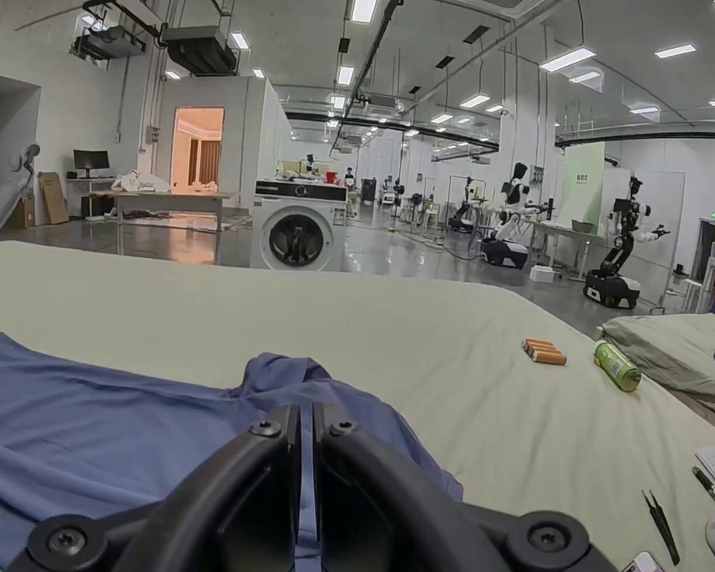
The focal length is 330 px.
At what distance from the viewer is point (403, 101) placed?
7746 millimetres

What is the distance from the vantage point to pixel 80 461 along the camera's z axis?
0.220 m

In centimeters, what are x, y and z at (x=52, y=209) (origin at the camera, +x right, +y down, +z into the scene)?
(-484.5, -116.6, 365.2)

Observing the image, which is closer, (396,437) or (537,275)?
(396,437)

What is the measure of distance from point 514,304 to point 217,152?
6.946 meters

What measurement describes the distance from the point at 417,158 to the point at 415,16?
348.9cm

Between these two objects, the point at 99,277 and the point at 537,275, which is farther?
the point at 537,275

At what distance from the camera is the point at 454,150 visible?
25.306ft

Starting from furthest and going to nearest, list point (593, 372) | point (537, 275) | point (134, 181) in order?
point (537, 275), point (134, 181), point (593, 372)

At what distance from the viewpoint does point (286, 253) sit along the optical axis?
220.0 cm

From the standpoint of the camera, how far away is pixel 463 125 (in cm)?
777.9

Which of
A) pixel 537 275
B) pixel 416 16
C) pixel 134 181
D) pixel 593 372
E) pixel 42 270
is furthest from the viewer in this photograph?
pixel 416 16

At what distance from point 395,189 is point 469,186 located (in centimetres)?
192.0

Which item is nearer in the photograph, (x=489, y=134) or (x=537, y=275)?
(x=537, y=275)

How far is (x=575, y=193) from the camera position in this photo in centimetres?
454.0

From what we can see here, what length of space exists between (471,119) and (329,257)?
7.687 meters

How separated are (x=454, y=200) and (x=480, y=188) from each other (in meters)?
0.770

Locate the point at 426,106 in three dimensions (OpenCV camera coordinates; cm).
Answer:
(192.8, -461.4, 776.3)

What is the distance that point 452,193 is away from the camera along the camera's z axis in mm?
7730

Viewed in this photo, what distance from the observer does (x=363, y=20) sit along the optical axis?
3.812m

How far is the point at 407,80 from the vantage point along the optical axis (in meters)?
8.019

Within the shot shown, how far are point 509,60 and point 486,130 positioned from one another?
222.4 cm

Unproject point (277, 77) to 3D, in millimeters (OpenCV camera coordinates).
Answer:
(-2029, -5601, 7561)
